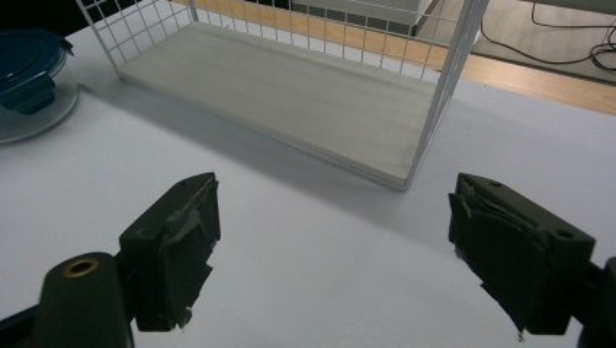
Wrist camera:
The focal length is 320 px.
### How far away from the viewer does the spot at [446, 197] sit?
0.28 m

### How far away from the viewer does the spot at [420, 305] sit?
0.22 m

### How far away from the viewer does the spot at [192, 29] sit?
0.47 m

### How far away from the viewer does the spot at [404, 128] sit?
0.32 m

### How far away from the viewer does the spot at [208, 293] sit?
0.23 m

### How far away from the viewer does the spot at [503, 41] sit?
1.65 m

